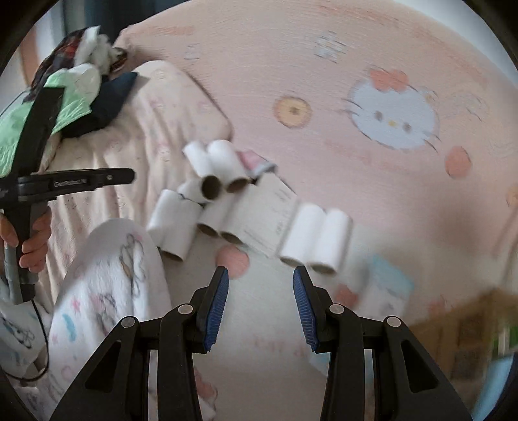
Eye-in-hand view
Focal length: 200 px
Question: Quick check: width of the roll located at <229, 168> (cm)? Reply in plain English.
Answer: From the image, the width of the roll located at <229, 168> is estimated at 4.6 centimeters.

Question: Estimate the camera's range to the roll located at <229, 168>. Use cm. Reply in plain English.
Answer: The roll located at <229, 168> has a depth from the camera of 31.6 centimeters.

